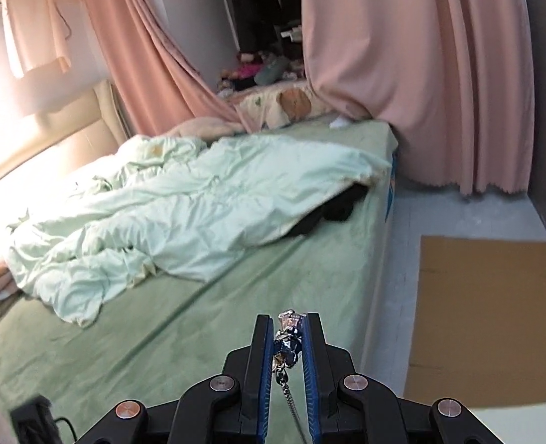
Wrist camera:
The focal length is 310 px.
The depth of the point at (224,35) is 2.15 m.
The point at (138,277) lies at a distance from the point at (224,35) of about 2.18 m.
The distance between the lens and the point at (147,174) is 1.27 m.
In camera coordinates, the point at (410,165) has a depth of 1.48 m.
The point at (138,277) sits 0.74 m from the camera.
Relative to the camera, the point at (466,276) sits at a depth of 1.01 m.
